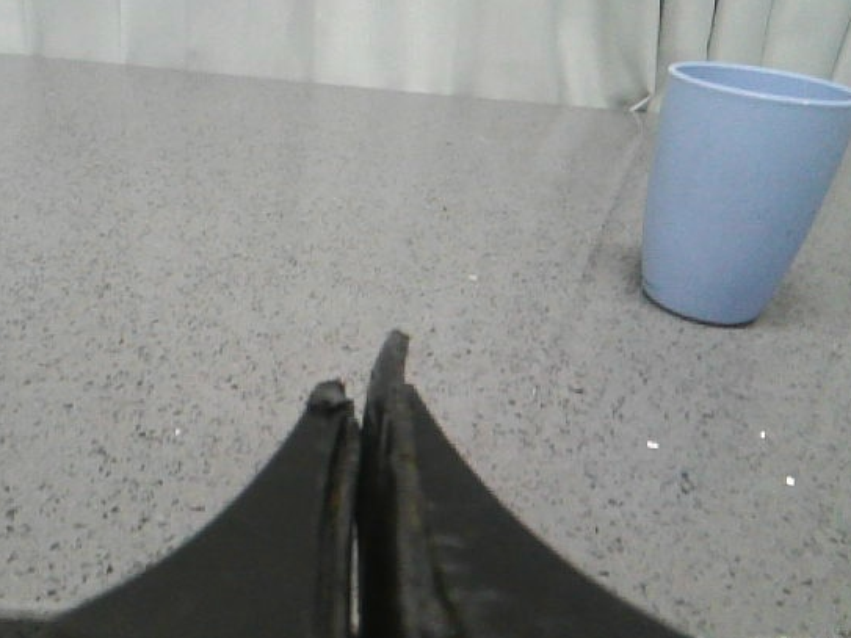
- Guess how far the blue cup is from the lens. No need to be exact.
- 31 centimeters
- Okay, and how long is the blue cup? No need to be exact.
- 12 centimeters
